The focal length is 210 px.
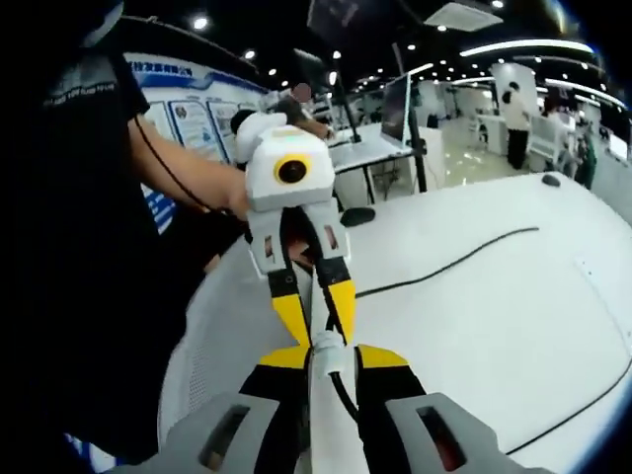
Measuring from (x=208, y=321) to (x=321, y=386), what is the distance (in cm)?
18.3

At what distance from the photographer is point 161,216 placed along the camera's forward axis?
1157 mm

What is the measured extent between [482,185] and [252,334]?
0.785 meters

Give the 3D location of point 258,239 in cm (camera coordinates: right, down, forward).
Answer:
(-5.7, -0.5, 17.1)

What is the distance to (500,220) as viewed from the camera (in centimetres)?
39.1

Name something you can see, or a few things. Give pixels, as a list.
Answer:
- cable [343,390]

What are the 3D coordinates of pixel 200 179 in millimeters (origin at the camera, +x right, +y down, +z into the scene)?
(-177, -94, 249)

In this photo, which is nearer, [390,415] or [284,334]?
[390,415]

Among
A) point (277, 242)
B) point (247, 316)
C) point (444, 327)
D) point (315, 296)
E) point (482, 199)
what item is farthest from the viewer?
point (482, 199)

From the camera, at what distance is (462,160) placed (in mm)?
2835

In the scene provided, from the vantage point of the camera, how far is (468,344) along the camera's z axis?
218 millimetres

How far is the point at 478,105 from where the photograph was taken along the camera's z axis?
121.22 inches

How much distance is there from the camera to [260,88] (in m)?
3.033

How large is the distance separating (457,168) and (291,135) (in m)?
3.402

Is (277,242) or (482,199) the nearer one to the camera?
(277,242)

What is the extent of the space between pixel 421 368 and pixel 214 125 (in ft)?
8.549

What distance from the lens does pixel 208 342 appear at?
0.746 feet

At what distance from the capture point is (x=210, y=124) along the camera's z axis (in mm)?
1769
